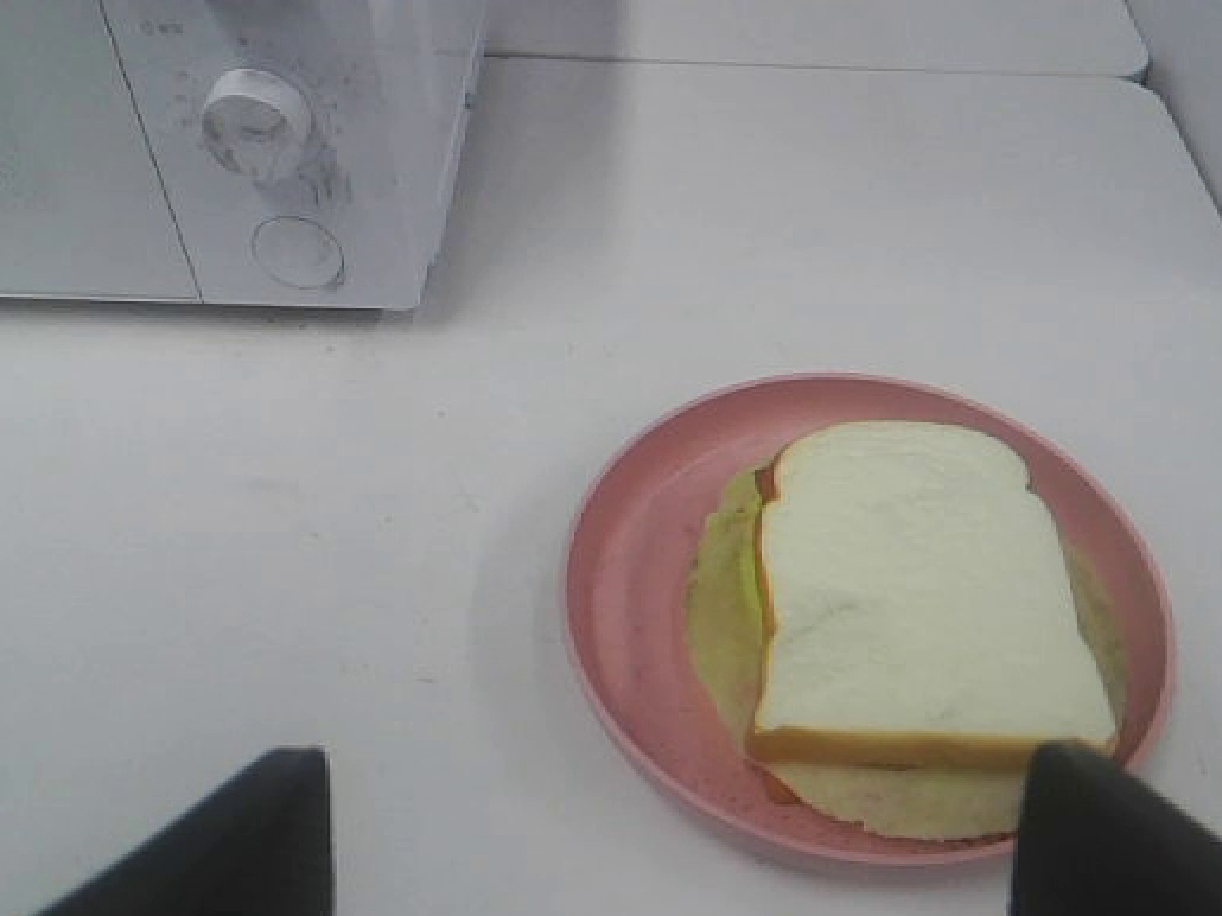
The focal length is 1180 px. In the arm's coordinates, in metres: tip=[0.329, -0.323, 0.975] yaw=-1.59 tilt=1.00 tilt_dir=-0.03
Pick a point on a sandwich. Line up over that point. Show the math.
Sandwich: pixel (931, 608)
Going straight down, the gripper lands: below the image
Offset right in the image ≈ 0.090 m
Offset up in the image ≈ 0.153 m
Image right, in the arm's axes = (cos(yaw), sin(yaw)) = (cos(-1.59), sin(-1.59)) = (-0.019, -1.000)
Image up, in the arm's axes = (-sin(yaw), cos(yaw)) = (1.000, -0.019)
Move = offset right × image right + offset up × image up = 0.090 × (-0.019, -1.000) + 0.153 × (1.000, -0.019) = (0.151, -0.093) m
Target = tip + move = (0.329, -0.323) + (0.151, -0.093) = (0.480, -0.416) m
Distance to move = √(0.151² + (-0.093)²) = 0.177 m
Lined up before moving (within 0.02 m)? 0.177 ≥ 0.02, so no
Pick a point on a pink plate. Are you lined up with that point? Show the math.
Pink plate: pixel (629, 511)
Going straight down, the gripper lands: below the image
Offset right in the image ≈ -0.005 m
Offset up in the image ≈ 0.221 m
Image right, in the arm's axes = (cos(yaw), sin(yaw)) = (cos(-1.59), sin(-1.59)) = (-0.019, -1.000)
Image up, in the arm's axes = (-sin(yaw), cos(yaw)) = (1.000, -0.019)
Move = offset right × image right + offset up × image up = -0.005 × (-0.019, -1.000) + 0.221 × (1.000, -0.019) = (0.221, 0.001) m
Target = tip + move = (0.329, -0.323) + (0.221, 0.001) = (0.550, -0.322) m
Distance to move = √(0.221² + 0.001²) = 0.221 m
Lined up (within 0.02 m)? 0.221 ≥ 0.02, so no
